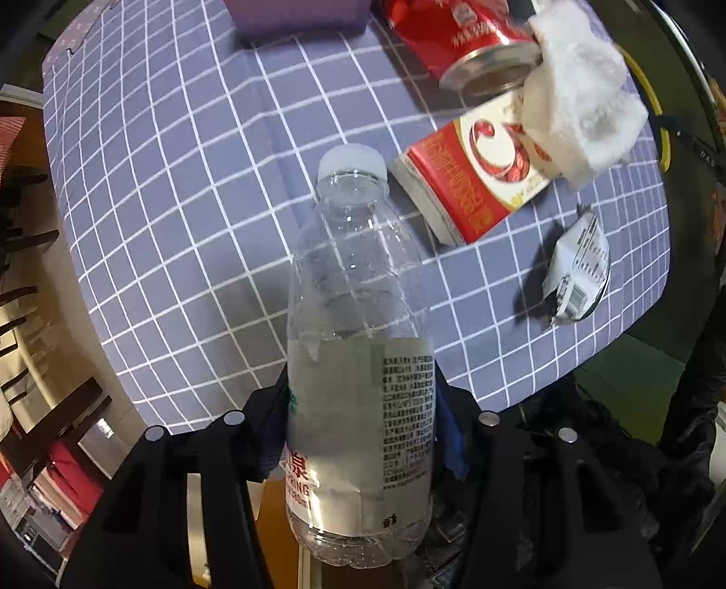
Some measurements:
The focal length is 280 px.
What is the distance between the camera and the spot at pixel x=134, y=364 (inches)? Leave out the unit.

5.9

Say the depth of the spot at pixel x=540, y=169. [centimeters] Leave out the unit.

10.9

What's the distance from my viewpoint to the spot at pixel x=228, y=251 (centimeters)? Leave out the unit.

14.1

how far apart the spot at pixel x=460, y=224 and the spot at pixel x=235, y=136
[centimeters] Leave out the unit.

12.8

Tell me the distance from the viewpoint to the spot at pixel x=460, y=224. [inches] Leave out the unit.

4.4

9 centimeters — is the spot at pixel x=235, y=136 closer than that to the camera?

No.

